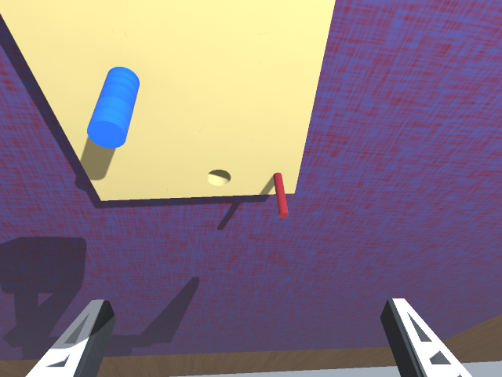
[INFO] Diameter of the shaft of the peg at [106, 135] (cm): 1.4
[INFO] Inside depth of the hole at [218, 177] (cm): 1.2
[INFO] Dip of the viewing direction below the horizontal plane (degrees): 39
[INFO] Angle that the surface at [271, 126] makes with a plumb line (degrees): 90
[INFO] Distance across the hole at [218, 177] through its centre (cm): 1.5
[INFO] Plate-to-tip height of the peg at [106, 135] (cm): 3.6
